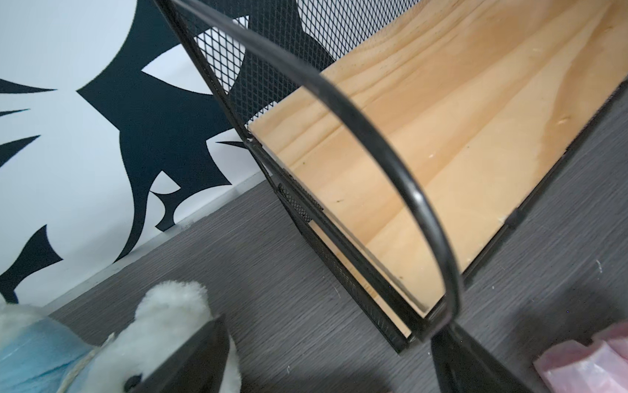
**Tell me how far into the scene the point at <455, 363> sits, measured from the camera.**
7.2 cm

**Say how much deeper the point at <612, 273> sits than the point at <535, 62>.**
7.2 cm

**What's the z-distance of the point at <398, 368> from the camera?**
22.2 cm

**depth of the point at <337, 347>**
24.0 cm

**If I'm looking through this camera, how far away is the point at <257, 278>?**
29.1 cm

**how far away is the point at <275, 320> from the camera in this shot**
26.4 cm

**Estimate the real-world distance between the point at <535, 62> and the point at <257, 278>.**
30.2 cm

